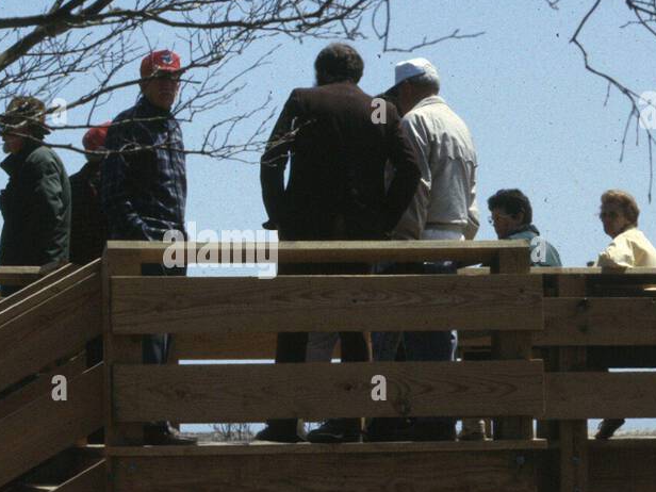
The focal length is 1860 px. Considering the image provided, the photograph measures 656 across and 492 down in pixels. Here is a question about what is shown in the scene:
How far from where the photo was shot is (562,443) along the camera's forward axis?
33.1 ft

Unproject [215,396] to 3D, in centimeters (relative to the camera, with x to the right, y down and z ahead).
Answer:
(-54, 73, 901)

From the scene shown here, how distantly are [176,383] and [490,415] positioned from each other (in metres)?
1.60

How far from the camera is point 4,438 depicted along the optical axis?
906 centimetres

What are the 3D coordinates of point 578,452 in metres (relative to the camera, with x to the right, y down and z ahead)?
(1.36, 1.12, 10.14)

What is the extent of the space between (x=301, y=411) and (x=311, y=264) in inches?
32.1

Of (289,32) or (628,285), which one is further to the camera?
(628,285)

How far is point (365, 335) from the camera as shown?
371 inches

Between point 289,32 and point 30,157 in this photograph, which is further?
point 30,157

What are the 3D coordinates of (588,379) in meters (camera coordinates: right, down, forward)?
(1.39, 0.71, 9.99)

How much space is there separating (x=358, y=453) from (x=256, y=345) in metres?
3.23

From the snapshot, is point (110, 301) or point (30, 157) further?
point (30, 157)

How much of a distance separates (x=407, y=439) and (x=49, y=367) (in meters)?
1.89

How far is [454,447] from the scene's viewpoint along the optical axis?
9519 millimetres

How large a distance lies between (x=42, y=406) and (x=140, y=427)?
1.63 feet

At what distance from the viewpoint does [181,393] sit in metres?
8.99

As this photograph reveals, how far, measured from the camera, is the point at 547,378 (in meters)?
9.92

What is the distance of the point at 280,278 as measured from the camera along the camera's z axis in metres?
9.02

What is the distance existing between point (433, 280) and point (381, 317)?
328 millimetres

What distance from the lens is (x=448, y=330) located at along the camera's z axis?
30.7 feet

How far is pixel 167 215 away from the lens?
9578mm
